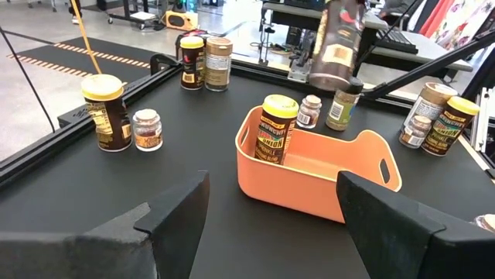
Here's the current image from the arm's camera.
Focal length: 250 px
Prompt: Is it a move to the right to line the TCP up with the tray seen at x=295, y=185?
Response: Yes

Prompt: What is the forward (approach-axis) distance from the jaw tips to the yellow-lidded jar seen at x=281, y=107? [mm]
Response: About 233mm along the axis.

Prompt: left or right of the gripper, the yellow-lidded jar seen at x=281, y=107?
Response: Right, I think.

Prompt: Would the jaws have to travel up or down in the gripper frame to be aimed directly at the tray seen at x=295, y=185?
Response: Go down.

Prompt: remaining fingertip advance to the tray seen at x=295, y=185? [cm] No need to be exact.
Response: About 16cm.

